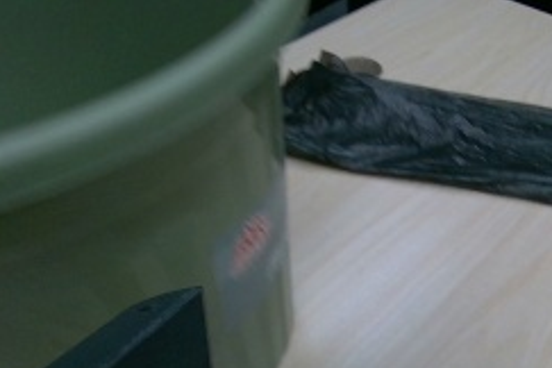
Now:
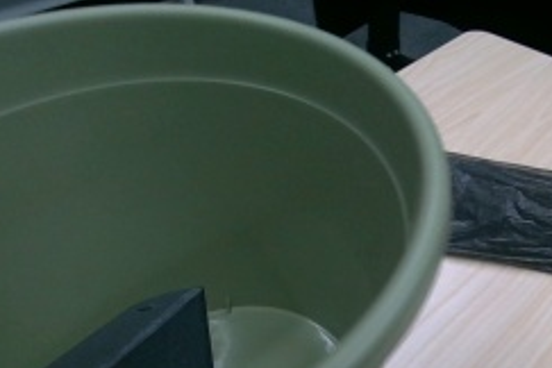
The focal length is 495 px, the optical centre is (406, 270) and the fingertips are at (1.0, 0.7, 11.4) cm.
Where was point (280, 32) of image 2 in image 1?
out of view
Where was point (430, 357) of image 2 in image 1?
[361, 268]
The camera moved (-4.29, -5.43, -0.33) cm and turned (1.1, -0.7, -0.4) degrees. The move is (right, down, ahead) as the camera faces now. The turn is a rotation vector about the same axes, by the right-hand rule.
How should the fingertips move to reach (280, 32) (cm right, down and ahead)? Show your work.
Same point in image 1: out of view, so can't triangulate
Depth by eye ≈ 21.5 cm
Right of the camera = (x - centre x) × depth / focal length = (280 - 406) × 21.5 / 495 = -5.5 cm
Down from the camera = (y - centre y) × depth / focal length = (32 - 270) × 21.5 / 495 = -10.3 cm
From the fingertips = (right, down, depth) - fingertips = (-5.5, -10.3, 21.5) - (1.0, 0.7, 11.4) = (-6.5, -11.0, 10.1) cm
Is that point where the fingertips would close? no
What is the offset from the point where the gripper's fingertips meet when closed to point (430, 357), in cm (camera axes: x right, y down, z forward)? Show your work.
Same point in image 1: (361, 268)
Lens distortion: small
Corrected for the turn = (361, 268) rotated by (-1.1, 0.7, 0.4) degrees = (367, 277)
Disparity in y = 277 - 357 = -80 px
Pixels from centre = 277 - 270 = 7 px
Depth = (focal length × move down - pixels from centre × move ahead) / disparity = (495 × (-5.43) - 7 × (-0.33)) / (-80) = (-2687.85 - (-2.31)) / (-80) = -2685.54 / (-80) = 33.6 cm
Right of the camera = (x - centre x) × depth / focal length = (430 - 406) × 33.6 / 495 = 1.6 cm
Down from the camera = (y - centre y) × depth / focal length = (357 - 270) × 33.6 / 495 = 5.9 cm
From the fingertips = (right, down, depth) - fingertips = (1.6, 5.9, 33.6) - (1.0, 0.7, 11.4) = (0.6, 5.2, 22.2) cm
Is that point where the fingertips would close? no
